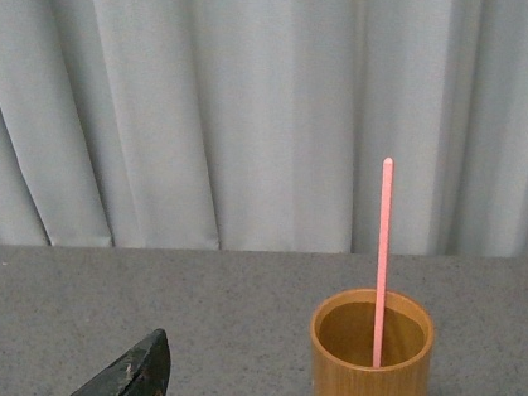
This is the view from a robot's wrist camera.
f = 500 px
how far ahead along the gripper direction is the salmon-pink chopstick seen at (382, 252)
(in cm)
Answer: 22.9 cm
how far till the fingertips are even with the holder seen at (372, 394)
(in cm)
Answer: 14.4 cm
Sideways distance, fingertips to the holder seen at (372, 394)? (in cm)
Answer: right by 2.2 cm
The salmon-pink chopstick seen at (382, 252) on the left side of the tool? Write 1 for yes and 0 for no.
Answer: 0
Relative to the claw's center line in the wrist camera, how far up or down is the holder seen at (372, 394)? (in cm)
Answer: down by 17.5 cm
